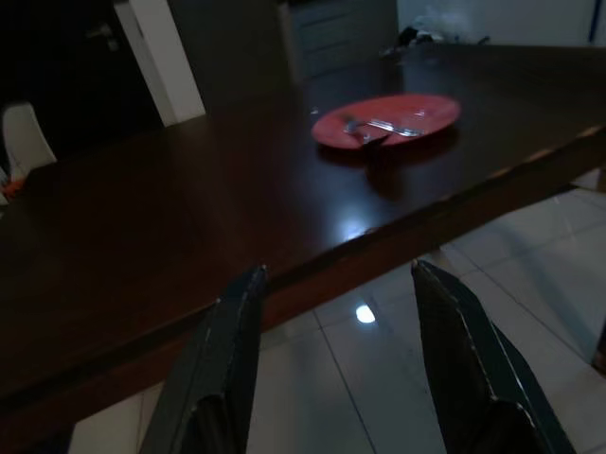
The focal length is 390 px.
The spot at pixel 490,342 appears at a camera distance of 0.073 m.
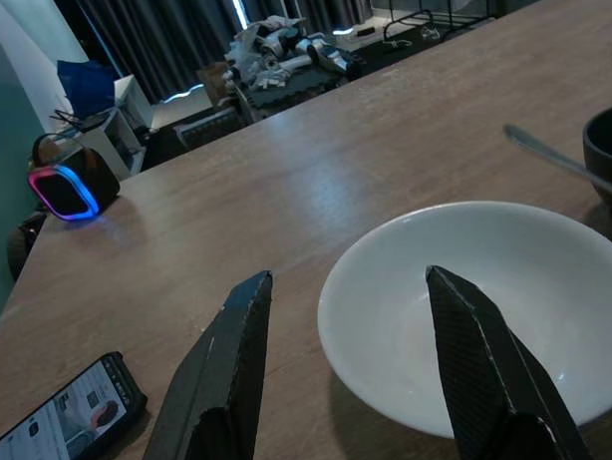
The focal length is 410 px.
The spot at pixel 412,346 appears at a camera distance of 0.244 m.
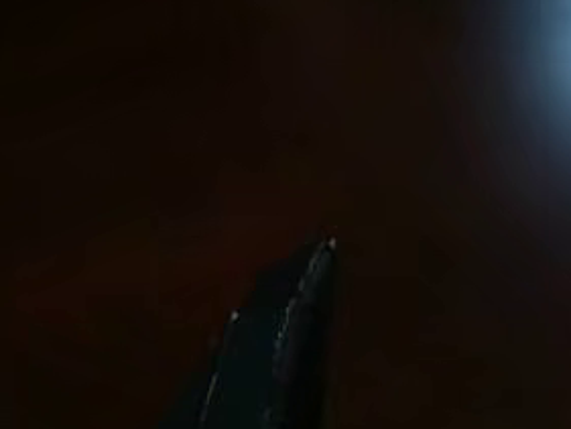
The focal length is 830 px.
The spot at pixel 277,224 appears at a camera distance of 0.296 m.
